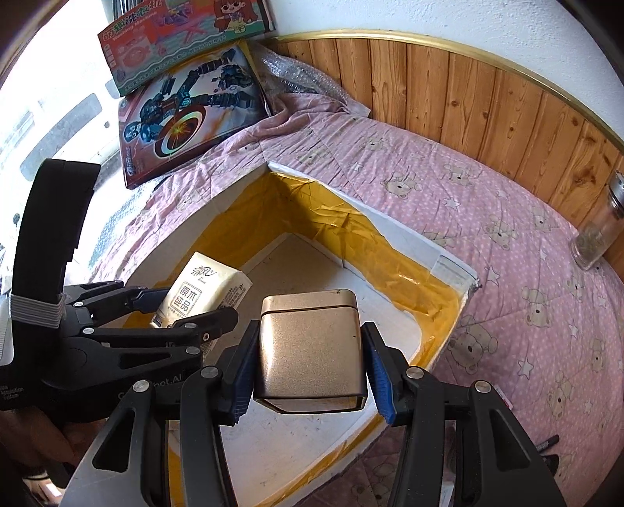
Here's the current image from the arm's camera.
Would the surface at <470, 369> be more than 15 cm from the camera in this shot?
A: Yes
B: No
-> A
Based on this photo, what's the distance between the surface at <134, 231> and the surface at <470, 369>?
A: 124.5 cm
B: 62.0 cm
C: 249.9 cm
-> B
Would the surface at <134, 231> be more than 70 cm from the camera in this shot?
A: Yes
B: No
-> B
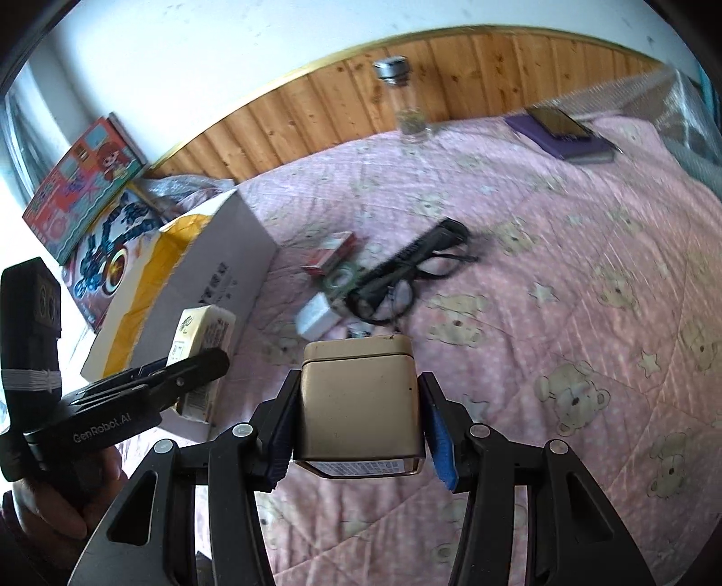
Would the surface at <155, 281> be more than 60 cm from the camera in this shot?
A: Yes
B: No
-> B
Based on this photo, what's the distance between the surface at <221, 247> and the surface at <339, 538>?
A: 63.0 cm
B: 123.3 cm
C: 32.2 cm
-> C
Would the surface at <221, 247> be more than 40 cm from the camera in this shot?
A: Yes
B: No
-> B
